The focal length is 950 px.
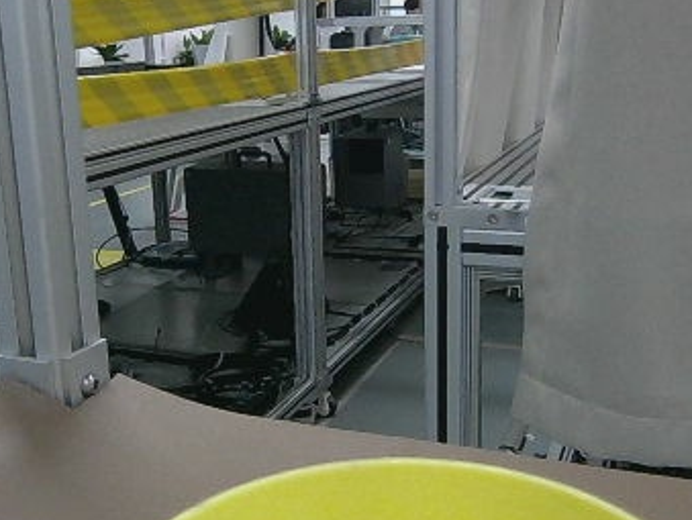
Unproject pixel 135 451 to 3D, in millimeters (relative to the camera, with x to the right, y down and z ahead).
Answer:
(-80, 73, 360)

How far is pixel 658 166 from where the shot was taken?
851mm

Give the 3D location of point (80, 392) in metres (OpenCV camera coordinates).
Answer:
(-0.109, 0.054, 0.386)

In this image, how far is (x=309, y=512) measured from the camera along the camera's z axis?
15.6cm

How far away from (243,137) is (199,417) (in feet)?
4.888

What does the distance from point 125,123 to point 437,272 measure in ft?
2.683

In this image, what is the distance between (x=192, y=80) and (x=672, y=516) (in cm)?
156.0

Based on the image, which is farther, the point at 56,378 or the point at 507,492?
the point at 56,378

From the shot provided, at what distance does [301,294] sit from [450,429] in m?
1.352

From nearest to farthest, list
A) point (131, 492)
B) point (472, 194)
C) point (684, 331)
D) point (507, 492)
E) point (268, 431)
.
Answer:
point (507, 492) → point (131, 492) → point (268, 431) → point (684, 331) → point (472, 194)

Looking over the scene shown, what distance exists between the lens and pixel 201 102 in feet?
5.882

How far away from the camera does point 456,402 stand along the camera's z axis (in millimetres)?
978

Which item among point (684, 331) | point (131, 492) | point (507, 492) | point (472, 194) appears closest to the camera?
point (507, 492)

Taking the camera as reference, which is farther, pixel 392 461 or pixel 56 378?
pixel 56 378

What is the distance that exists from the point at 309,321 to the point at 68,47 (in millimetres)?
1977

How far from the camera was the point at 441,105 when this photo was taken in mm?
914

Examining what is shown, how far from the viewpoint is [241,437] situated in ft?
1.210

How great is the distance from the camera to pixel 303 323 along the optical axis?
2330mm

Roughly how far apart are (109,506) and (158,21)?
140.7 cm

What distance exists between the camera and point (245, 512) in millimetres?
151

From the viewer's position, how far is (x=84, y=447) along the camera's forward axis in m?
0.364

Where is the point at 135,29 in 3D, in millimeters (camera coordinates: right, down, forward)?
(-349, -383, 1558)
